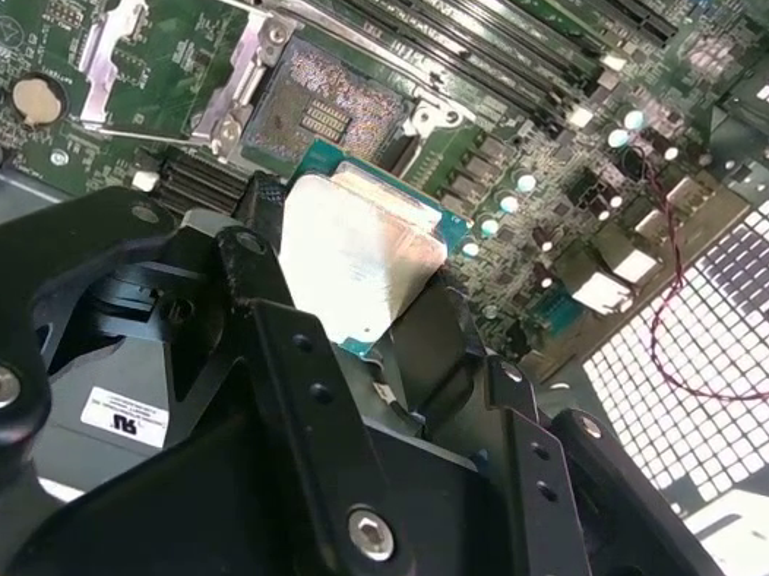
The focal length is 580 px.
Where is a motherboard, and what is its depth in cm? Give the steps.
Pixel: (516, 73)
Opposite edges: (5, 146), (709, 146)
Size in the image = 709 − 5 = 704 px
Physical size ≈ 31.7 cm
Depth = focal length × physical size / size in the image = 580 × 31.7 / 704 = 26.1 cm
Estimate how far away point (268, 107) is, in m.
0.247
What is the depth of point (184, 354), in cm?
10.6
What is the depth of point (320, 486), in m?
0.064
